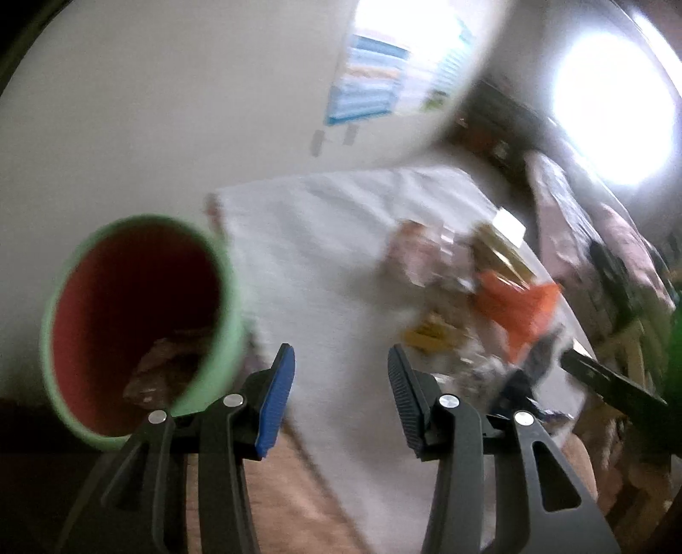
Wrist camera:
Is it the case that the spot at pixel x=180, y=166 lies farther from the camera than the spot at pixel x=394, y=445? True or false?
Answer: true
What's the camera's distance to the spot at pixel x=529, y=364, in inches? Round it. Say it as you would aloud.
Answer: ten inches
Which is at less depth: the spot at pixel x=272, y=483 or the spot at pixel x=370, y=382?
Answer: the spot at pixel x=272, y=483
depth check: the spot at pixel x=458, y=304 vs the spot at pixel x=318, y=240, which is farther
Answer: the spot at pixel x=318, y=240
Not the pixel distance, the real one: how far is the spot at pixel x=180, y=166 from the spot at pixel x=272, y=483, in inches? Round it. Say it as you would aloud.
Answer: eighteen inches
